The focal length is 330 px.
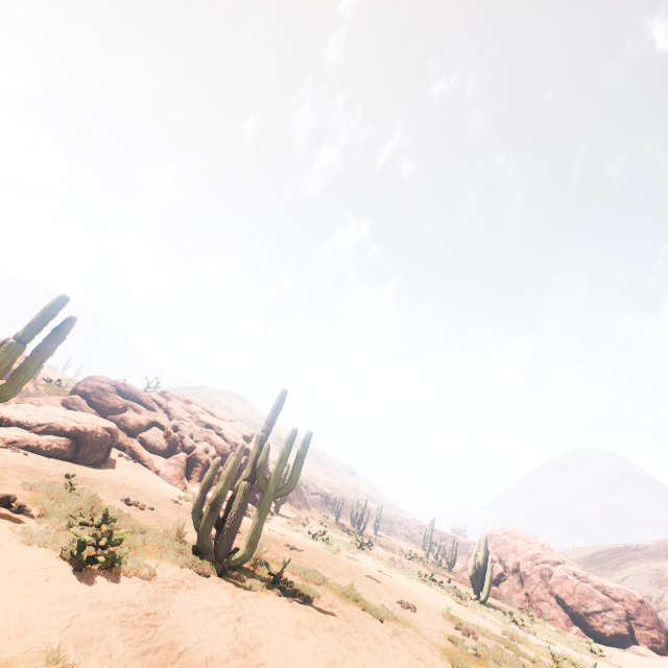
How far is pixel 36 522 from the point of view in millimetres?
5348

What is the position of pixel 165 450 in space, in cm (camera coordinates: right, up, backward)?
(-858, -592, -1700)

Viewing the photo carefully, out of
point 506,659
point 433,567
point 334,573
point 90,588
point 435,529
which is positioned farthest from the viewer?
point 435,529

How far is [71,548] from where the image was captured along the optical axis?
4.45 m

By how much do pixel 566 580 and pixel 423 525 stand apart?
158 ft

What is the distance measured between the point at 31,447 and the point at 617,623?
29593 mm

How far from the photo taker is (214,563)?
253 inches

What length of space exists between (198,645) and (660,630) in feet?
93.0

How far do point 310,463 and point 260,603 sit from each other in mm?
74114

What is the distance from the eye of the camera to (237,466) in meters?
6.91

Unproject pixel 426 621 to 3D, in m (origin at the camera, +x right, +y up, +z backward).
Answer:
(2.46, -7.67, -8.91)

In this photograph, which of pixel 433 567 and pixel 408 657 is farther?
pixel 433 567

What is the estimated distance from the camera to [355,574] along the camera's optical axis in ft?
36.9

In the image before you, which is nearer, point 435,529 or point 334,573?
point 334,573

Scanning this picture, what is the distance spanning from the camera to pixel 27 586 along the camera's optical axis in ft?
11.7

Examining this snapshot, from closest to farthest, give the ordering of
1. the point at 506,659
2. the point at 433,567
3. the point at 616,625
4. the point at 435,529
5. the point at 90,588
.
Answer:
the point at 90,588 → the point at 506,659 → the point at 616,625 → the point at 433,567 → the point at 435,529

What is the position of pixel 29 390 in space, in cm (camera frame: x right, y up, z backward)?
(-1640, -307, -1800)

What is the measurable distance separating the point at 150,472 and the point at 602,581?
27.0 meters

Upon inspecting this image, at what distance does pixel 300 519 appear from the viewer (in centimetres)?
2095

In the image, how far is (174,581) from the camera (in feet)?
16.9

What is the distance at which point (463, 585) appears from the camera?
950 inches

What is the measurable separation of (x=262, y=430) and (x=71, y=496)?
421cm

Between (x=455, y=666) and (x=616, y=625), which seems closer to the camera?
(x=455, y=666)
